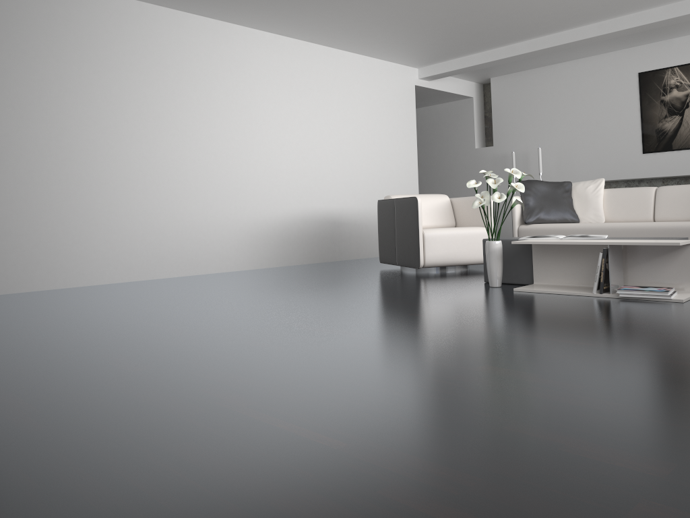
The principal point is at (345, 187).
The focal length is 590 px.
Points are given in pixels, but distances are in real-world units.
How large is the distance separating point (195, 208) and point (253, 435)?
14.5 feet

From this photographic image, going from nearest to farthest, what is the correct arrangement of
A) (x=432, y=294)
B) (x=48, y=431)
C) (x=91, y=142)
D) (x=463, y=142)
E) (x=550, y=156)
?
(x=48, y=431)
(x=432, y=294)
(x=91, y=142)
(x=550, y=156)
(x=463, y=142)

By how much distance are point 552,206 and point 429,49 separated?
255cm

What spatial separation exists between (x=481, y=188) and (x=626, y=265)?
536cm

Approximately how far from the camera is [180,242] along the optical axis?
5.49 metres

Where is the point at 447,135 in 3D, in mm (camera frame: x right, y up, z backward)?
(1612, 817, -9366)

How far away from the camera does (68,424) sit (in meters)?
1.50

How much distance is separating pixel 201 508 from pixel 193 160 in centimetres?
482

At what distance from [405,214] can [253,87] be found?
2.18m

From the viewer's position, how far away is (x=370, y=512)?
1.00 metres

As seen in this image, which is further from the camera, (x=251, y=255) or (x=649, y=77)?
(x=649, y=77)

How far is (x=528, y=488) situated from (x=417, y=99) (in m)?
8.24

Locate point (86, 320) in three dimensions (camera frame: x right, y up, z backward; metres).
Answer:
(-1.36, -0.70, -3.11)

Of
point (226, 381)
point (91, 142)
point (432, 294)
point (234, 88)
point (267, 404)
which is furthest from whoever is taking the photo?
point (234, 88)

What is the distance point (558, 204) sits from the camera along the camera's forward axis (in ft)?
18.9

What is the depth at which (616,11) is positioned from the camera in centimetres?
602

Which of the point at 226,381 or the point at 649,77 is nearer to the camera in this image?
the point at 226,381

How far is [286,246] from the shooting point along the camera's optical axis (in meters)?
6.35

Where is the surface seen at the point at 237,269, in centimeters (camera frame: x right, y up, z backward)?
(-107, -81, -590)

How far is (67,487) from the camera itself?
1137mm

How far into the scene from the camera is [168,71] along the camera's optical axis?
5.50m

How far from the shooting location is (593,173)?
25.2ft

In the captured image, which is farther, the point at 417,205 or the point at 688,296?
the point at 417,205
